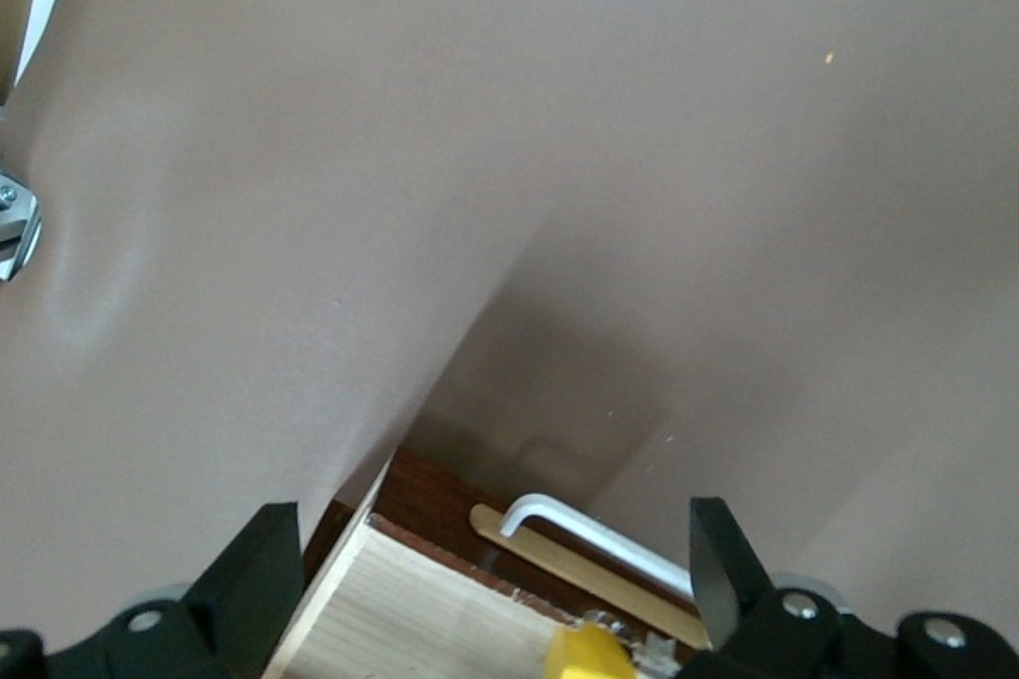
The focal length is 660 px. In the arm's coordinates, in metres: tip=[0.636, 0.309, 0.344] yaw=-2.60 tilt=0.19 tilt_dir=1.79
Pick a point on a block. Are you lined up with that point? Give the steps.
Block: pixel (585, 652)
Spot straight below the gripper: (550, 213)
Error right in the image ≈ 0.029 m
Error up in the image ≈ -0.255 m
Image right, in the arm's axes = (cos(yaw), sin(yaw)) = (cos(-2.60), sin(-2.60)) = (-0.857, -0.516)
Image up, in the arm's axes = (-sin(yaw), cos(yaw)) = (0.516, -0.857)
Move = error right · image right + error up · image up = 0.029 · (-0.857, -0.516) + (-0.255) · (0.516, -0.857) = (-0.156, 0.204) m
Goal = tip + move = (0.636, 0.309) + (-0.156, 0.204) = (0.480, 0.513) m
Length of the move = √((-0.156)² + 0.204²) = 0.257 m
Lined up (within 0.02 m)? 0.257 ≥ 0.02, so no
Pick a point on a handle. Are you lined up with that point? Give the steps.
Handle: pixel (587, 534)
Spot straight below the gripper: (550, 213)
Error right in the image ≈ 0.028 m
Error up in the image ≈ -0.170 m
Image right, in the arm's axes = (cos(yaw), sin(yaw)) = (cos(-2.60), sin(-2.60)) = (-0.857, -0.516)
Image up, in the arm's axes = (-sin(yaw), cos(yaw)) = (0.516, -0.857)
Move = error right · image right + error up · image up = 0.028 · (-0.857, -0.516) + (-0.170) · (0.516, -0.857) = (-0.112, 0.131) m
Goal = tip + move = (0.636, 0.309) + (-0.112, 0.131) = (0.524, 0.440) m
Length of the move = √((-0.112)² + 0.131²) = 0.172 m
Lined up (within 0.02 m)? 0.172 ≥ 0.02, so no
